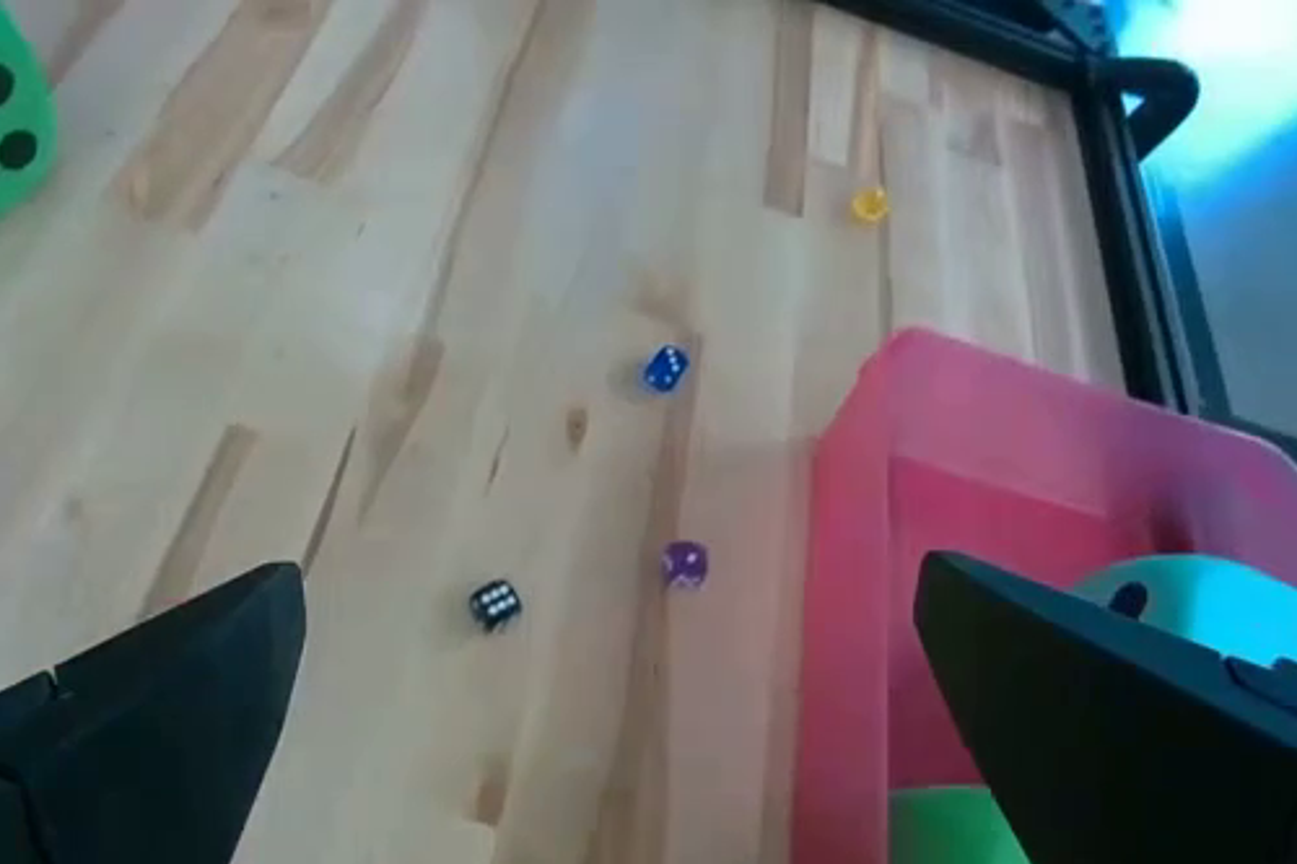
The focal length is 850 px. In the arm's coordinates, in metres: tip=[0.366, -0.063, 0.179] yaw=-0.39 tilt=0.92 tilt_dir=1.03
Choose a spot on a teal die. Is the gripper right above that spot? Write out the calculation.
Teal die: pixel (1215, 600)
Spot straight below the gripper: (466, 827)
Gap right in the image ~ 0.231 m
Gap up in the image ~ 0.064 m
Image right, in the arm's axes = (cos(yaw), sin(yaw)) = (cos(-0.39), sin(-0.39)) = (0.925, -0.380)
Image up, in the arm's axes = (-sin(yaw), cos(yaw)) = (0.380, 0.925)
Move = gap right * image right + gap up * image up = 0.231 * (0.925, -0.380) + 0.064 * (0.380, 0.925) = (0.238, -0.029) m
Goal = tip + move = (0.366, -0.063) + (0.238, -0.029) = (0.604, -0.092) m
Length of the move = sqrt(0.238**2 + (-0.029)**2) = 0.240 m
Lined up (within 0.02 m)? 0.240 >= 0.02, so no
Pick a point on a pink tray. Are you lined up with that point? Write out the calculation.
Pink tray: pixel (997, 463)
Spot straight below the gripper: (466, 827)
Gap right in the image ~ 0.224 m
Gap up in the image ~ 0.153 m
Image right, in the arm's axes = (cos(yaw), sin(yaw)) = (cos(-0.39), sin(-0.39)) = (0.925, -0.380)
Image up, in the arm's axes = (-sin(yaw), cos(yaw)) = (0.380, 0.925)
Move = gap right * image right + gap up * image up = 0.224 * (0.925, -0.380) + 0.153 * (0.380, 0.925) = (0.265, 0.056) m
Goal = tip + move = (0.366, -0.063) + (0.265, 0.056) = (0.631, -0.007) m
Length of the move = sqrt(0.265**2 + 0.056**2) = 0.271 m
Lined up (within 0.02 m)? 0.271 >= 0.02, so no
